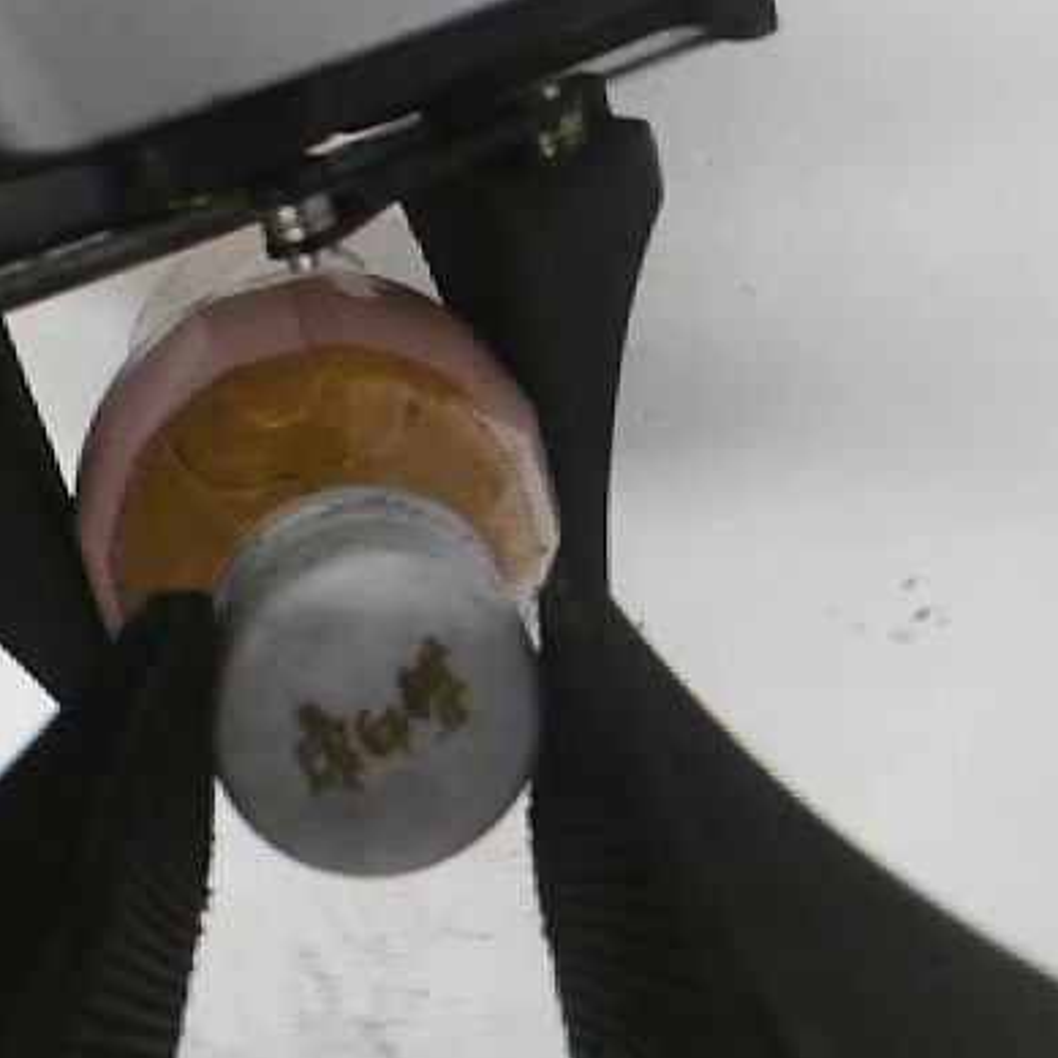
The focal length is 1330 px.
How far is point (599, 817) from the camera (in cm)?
9.1
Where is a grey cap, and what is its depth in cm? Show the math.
Location: (376, 686)
Edges: (376, 488), (376, 874)
Apparent size = 874 - 488 = 386 px
Real size ~ 3.3 cm
Distance from the camera = focal length * real size / apparent size = 1330 * 3.3 / 386 = 11.4 cm
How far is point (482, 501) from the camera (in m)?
0.149
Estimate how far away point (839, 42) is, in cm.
32.2
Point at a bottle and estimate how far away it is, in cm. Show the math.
Location: (311, 450)
Edges: (79, 535), (542, 576)
Apparent size = sqrt((542 - 79)**2 + (576 - 535)**2) = 465 px
Real size ~ 5.4 cm
Distance from the camera = focal length * real size / apparent size = 1330 * 5.4 / 465 = 15.4 cm
